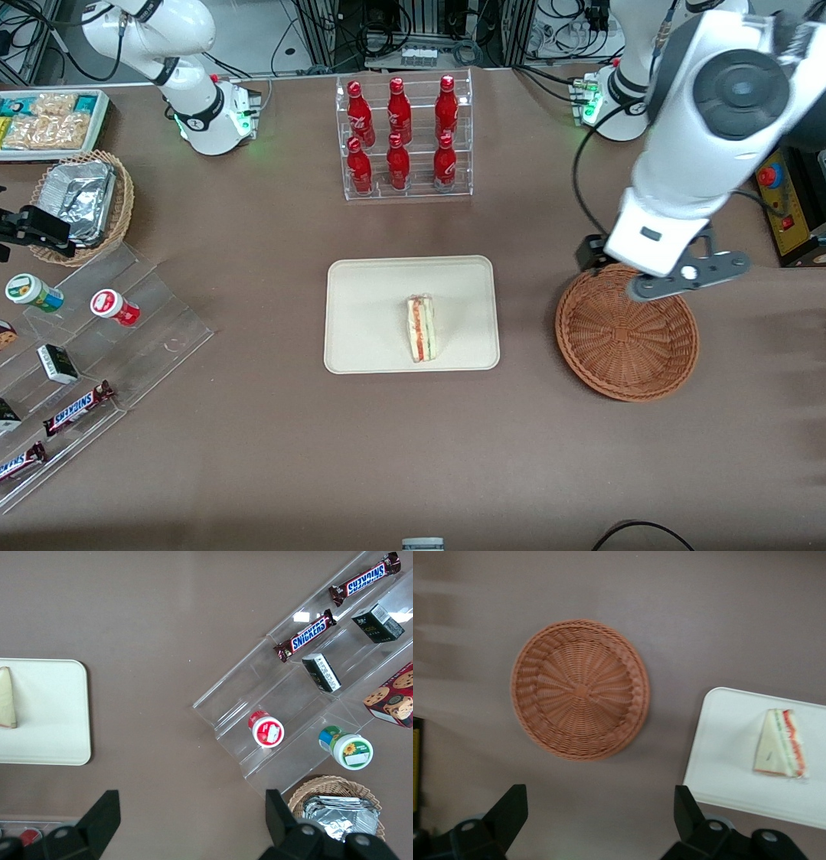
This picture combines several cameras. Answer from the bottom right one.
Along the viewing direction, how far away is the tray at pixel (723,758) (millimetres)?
Roughly 555 millimetres.
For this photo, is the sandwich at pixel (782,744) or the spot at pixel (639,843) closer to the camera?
The sandwich at pixel (782,744).
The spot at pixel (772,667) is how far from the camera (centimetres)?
Roughly 51.3 centimetres.
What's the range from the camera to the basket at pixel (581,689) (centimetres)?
Roughly 54.9 centimetres.
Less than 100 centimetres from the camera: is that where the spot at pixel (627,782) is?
Yes.
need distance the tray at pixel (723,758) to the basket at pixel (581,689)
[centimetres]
Roughly 35.0 centimetres.
